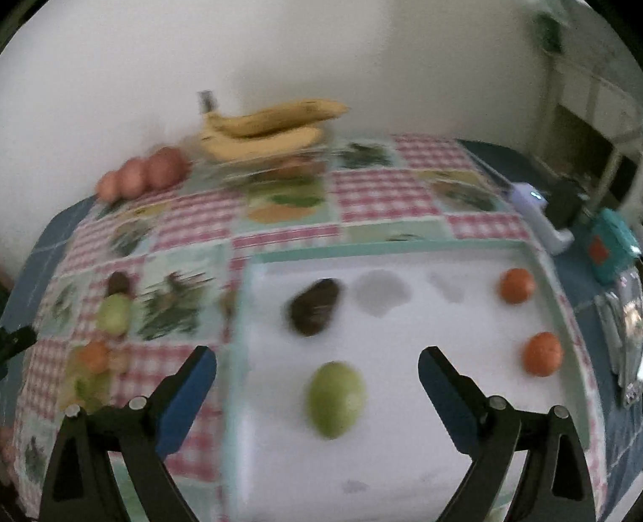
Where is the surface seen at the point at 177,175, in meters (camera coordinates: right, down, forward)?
(-0.254, -0.156, 0.393)

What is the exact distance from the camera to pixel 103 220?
0.36 m

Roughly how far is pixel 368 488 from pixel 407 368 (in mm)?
100

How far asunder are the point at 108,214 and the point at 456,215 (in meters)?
0.59

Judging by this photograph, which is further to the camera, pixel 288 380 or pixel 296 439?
pixel 288 380

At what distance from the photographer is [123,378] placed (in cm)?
18.7

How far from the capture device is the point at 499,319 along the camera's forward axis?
0.20 m

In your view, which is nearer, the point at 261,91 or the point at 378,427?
the point at 378,427

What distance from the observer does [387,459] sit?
14.0 centimetres

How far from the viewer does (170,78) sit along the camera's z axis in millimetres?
327

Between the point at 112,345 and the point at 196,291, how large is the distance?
0.13m

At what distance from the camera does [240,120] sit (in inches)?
12.57

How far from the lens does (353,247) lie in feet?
0.77

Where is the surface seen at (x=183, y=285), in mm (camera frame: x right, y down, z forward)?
(-153, 25, 256)

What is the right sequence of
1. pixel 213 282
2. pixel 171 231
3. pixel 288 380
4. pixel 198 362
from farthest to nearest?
pixel 171 231 > pixel 213 282 > pixel 288 380 > pixel 198 362

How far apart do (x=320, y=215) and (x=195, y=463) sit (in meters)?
0.28

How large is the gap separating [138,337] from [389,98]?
52.7 cm

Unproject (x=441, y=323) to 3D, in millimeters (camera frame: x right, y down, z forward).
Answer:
(106, 54, 205)

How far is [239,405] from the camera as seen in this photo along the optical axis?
0.530 ft

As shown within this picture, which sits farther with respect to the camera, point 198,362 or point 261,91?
point 261,91

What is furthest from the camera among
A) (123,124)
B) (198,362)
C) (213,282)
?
(123,124)

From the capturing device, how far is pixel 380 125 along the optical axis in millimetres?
435

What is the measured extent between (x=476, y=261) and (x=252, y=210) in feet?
0.89
